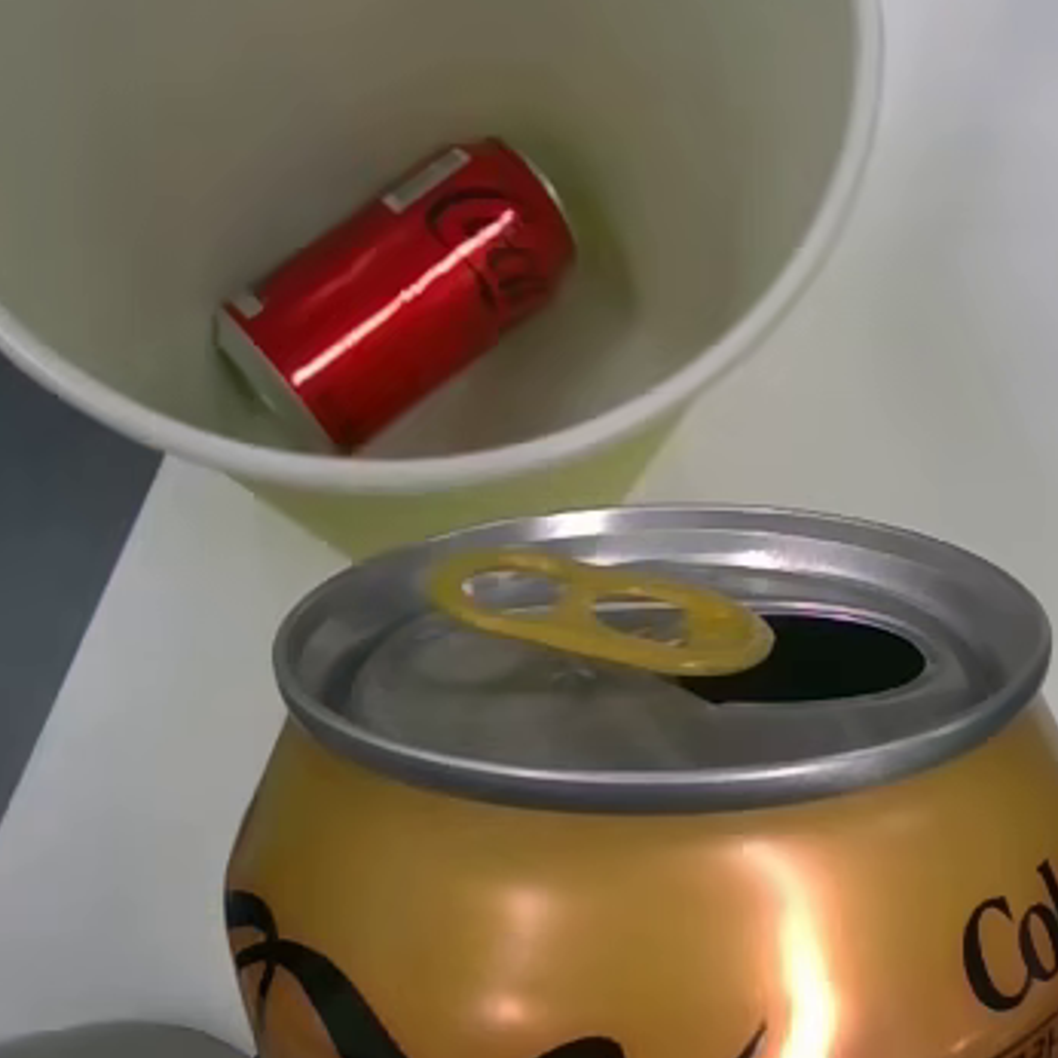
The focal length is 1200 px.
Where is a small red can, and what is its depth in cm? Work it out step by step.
Position in the image: (402, 292)
Edge pixels: (260, 399), (551, 191)
Span in the image = √((551 - 260)² + (399 - 191)²) = 358 px
True span ≈ 12.5 cm
Distance = focal length × true span / span in the image = 1200 × 12.5 / 358 = 41.9 cm
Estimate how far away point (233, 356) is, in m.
0.402
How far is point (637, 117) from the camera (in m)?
0.393
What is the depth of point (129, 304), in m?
0.352
